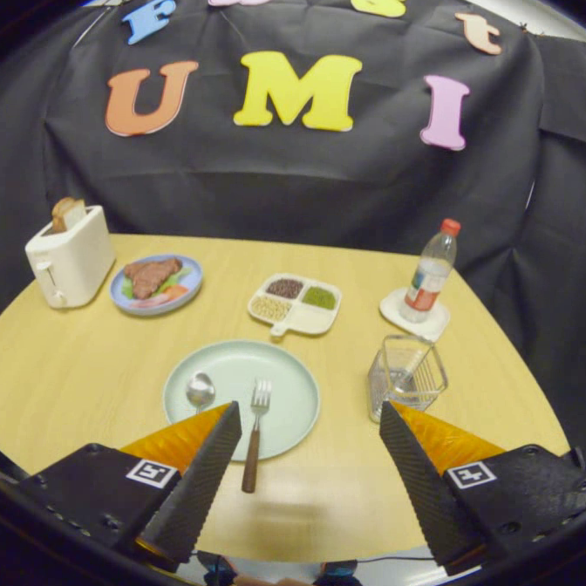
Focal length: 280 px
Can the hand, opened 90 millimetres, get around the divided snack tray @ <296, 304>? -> No
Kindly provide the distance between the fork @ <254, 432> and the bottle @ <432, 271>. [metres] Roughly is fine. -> 0.40 metres
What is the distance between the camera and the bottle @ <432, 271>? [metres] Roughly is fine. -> 0.46 metres
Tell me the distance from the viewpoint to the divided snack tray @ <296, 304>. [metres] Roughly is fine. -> 0.52 metres
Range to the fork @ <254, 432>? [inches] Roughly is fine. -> 11 inches
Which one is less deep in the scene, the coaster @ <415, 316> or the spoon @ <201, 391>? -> The spoon
